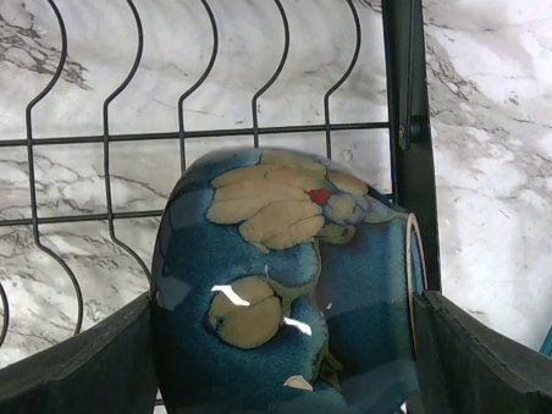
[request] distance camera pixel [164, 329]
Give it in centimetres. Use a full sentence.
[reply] In this image, the depth of pixel [164, 329] is roughly 12.1 cm.
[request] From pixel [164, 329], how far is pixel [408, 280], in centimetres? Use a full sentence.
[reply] The vector from pixel [164, 329] to pixel [408, 280] has a length of 6.7 cm.
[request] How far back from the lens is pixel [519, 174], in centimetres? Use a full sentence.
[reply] In this image, the depth of pixel [519, 174] is roughly 26.2 cm.
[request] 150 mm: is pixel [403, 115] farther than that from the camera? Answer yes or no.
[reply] Yes.
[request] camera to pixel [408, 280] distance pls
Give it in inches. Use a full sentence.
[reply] Relative to the camera, pixel [408, 280] sits at a depth of 5.2 in.
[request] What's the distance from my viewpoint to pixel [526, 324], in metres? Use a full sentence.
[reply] Pixel [526, 324] has a depth from the camera of 0.256 m.
